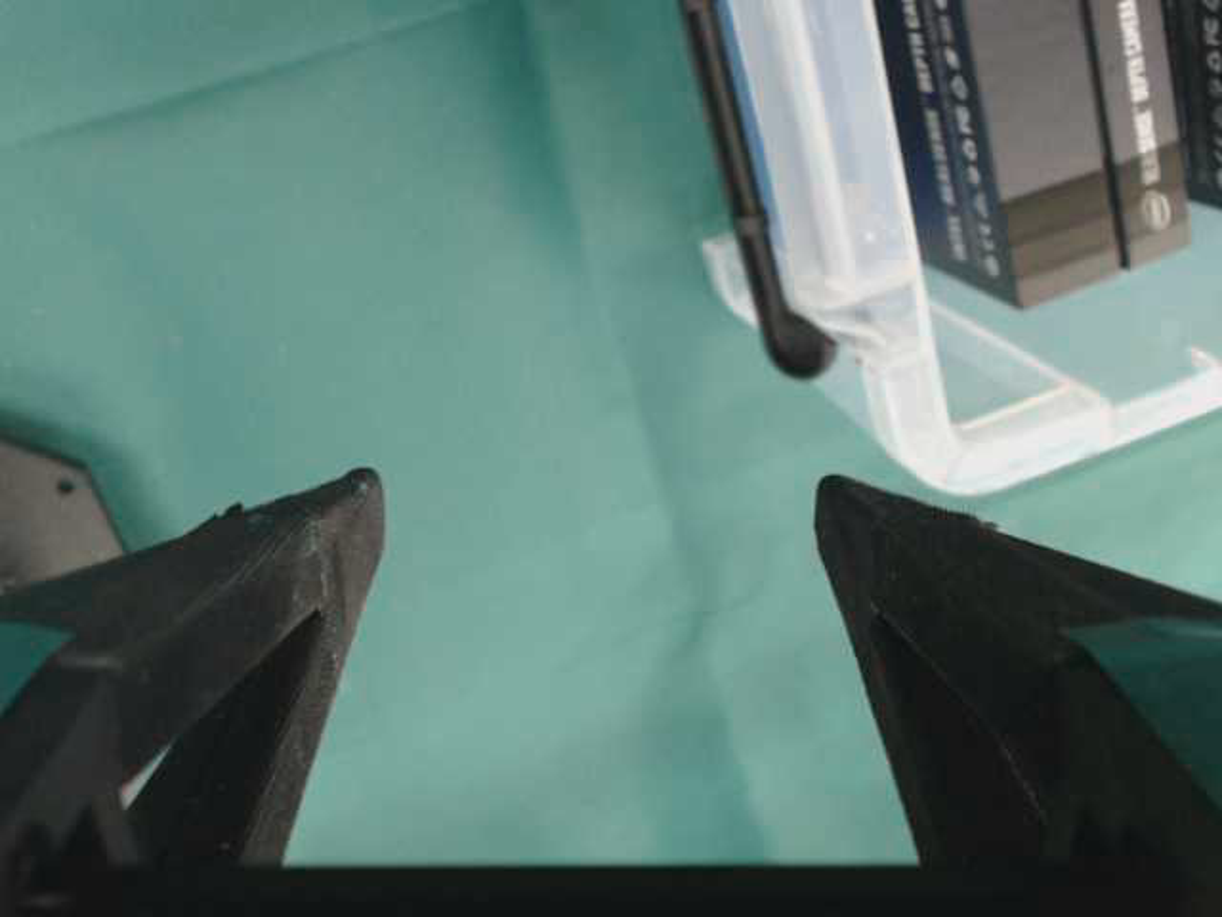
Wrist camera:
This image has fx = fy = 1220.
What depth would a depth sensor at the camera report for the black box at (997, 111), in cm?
31.4
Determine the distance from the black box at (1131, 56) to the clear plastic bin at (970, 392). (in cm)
9.7
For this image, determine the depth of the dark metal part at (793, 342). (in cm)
34.1
